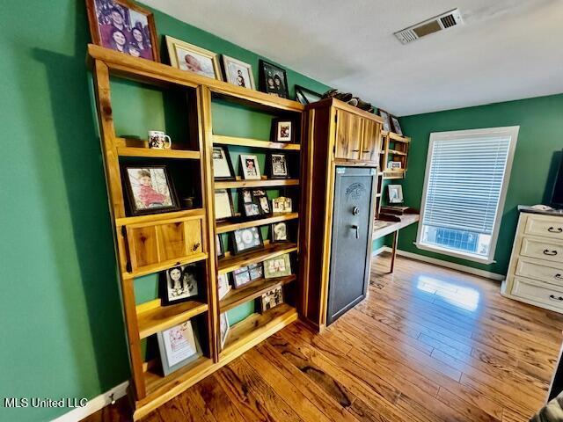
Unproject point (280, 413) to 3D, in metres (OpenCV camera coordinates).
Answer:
(-0.01, 1.23, 1.33)

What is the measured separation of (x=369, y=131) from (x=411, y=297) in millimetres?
1990

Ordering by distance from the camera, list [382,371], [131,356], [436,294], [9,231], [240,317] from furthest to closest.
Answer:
[436,294] → [240,317] → [382,371] → [131,356] → [9,231]

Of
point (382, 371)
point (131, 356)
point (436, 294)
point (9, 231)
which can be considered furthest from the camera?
point (436, 294)

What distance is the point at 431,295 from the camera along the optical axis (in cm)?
264

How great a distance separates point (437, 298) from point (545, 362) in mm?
911

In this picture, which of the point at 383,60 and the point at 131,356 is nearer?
the point at 131,356

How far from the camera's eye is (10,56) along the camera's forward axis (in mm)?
958

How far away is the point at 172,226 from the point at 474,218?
3.96m

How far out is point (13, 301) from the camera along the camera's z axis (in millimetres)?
1062

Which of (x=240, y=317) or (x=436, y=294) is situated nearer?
(x=240, y=317)

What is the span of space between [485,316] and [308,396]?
7.00 ft

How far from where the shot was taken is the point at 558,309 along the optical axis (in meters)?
2.35

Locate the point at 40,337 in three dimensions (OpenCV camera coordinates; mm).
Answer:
(-1266, 664, 1149)

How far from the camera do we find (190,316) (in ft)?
4.61

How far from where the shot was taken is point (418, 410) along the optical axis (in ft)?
4.47

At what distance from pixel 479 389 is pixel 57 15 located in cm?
328

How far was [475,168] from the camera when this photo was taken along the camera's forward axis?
10.3 feet

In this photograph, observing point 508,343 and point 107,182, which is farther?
point 508,343

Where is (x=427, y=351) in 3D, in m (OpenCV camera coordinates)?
(1.23, 1.17, 1.83)

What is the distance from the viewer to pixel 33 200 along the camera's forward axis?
1066 millimetres

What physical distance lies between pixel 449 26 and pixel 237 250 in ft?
6.79

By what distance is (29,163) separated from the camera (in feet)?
3.41
